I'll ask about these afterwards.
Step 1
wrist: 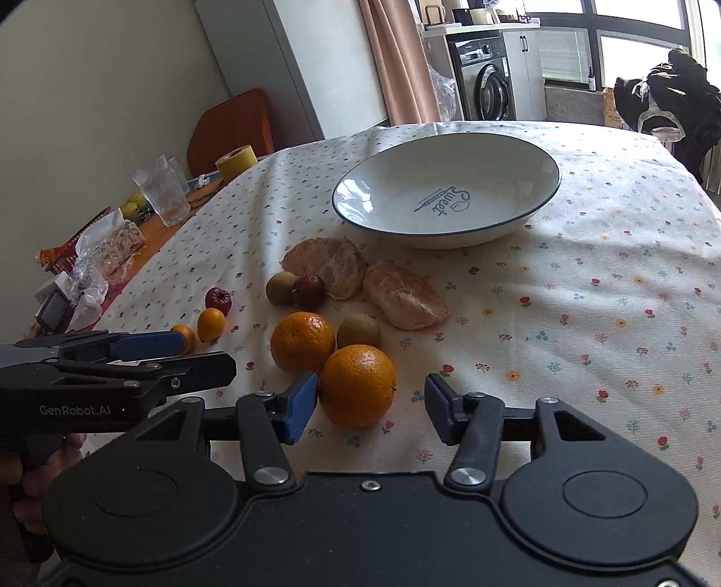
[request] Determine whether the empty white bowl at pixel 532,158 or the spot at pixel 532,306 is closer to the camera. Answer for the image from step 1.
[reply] the spot at pixel 532,306
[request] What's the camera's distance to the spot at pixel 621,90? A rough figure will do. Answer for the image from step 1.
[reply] 71 centimetres
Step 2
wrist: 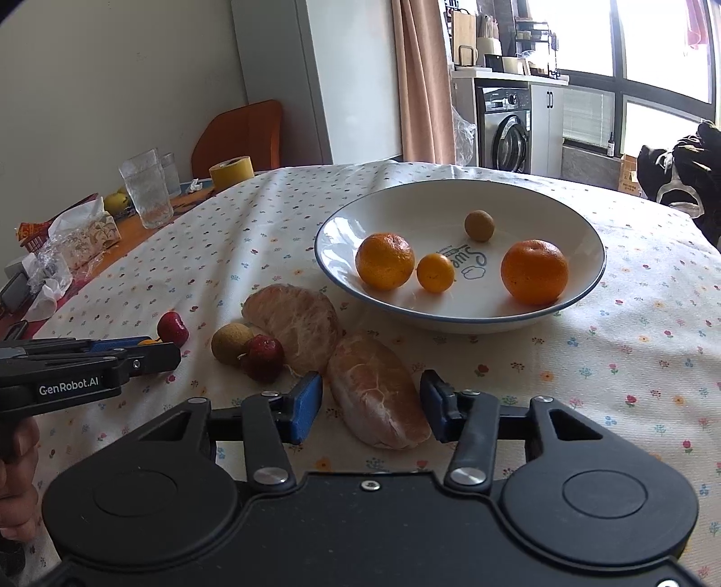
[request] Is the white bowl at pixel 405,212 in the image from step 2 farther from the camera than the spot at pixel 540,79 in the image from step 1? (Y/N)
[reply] N
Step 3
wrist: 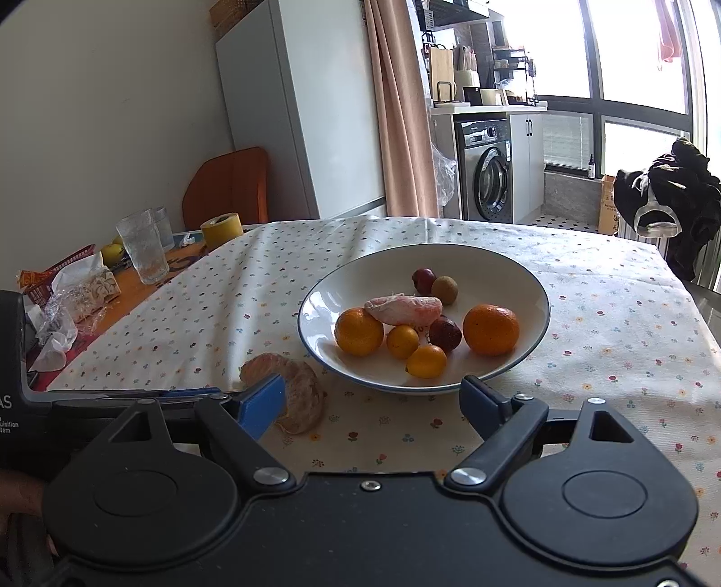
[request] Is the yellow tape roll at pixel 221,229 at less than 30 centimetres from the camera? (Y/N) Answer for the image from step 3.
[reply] N
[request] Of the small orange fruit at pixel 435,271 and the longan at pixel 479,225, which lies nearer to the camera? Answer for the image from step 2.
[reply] the small orange fruit
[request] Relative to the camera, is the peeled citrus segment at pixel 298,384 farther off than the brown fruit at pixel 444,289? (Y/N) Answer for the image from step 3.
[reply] N
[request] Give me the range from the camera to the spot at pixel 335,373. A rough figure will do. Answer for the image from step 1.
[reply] 16 centimetres
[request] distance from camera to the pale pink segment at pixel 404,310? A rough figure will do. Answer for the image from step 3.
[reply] 26 centimetres
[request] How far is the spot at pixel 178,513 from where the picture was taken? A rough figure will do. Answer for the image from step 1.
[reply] 4 centimetres
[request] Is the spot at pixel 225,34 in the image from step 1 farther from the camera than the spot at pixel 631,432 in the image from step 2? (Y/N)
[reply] Y
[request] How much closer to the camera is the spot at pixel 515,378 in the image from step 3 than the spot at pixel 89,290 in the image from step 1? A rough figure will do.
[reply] 17 centimetres
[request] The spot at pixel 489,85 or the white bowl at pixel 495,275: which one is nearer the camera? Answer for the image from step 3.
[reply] the white bowl at pixel 495,275
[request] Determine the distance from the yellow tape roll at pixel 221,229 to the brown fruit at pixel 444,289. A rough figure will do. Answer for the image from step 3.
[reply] 46 centimetres
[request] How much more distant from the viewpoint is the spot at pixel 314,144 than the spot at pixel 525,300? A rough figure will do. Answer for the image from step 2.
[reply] 83 centimetres
